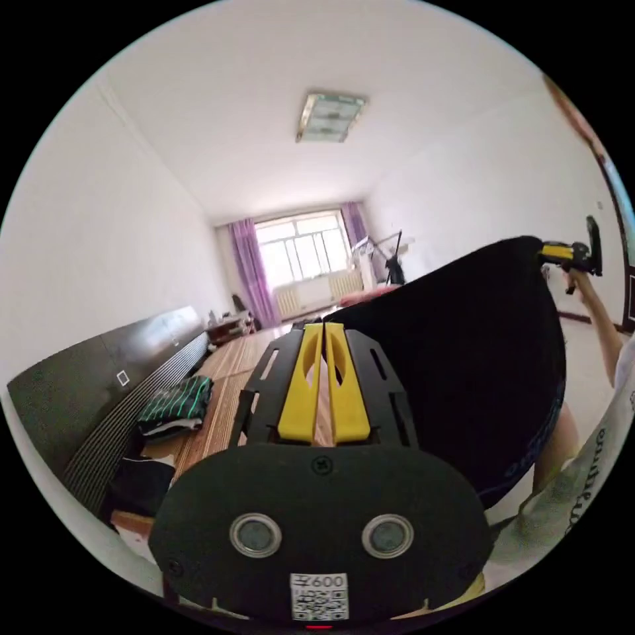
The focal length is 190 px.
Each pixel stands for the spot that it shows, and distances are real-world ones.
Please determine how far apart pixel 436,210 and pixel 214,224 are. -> 4.71 metres
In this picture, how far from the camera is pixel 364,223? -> 4.64 metres
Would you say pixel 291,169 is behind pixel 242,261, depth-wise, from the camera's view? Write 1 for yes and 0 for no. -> 0
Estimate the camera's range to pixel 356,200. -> 4.43 metres
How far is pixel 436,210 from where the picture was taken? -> 2.57 metres
